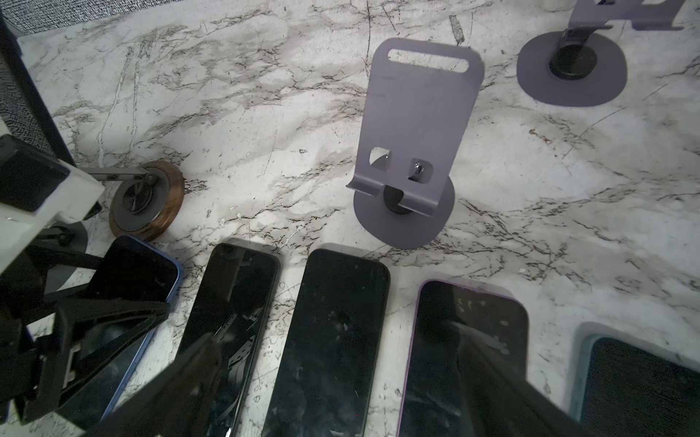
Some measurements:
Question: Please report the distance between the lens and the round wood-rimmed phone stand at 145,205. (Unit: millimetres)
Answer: 268 millimeters.

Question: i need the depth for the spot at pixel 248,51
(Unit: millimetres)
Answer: 334 millimeters.

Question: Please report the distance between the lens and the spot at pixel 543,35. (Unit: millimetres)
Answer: 244 millimeters.

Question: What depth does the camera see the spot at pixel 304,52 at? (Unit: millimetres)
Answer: 310 millimeters.

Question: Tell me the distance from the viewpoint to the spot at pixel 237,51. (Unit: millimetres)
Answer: 339 millimeters.

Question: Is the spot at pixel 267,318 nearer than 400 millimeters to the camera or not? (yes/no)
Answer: Yes.

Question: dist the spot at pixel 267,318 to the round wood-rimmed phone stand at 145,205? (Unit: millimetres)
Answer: 184 millimeters.

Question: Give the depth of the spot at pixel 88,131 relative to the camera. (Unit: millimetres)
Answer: 352 millimeters.

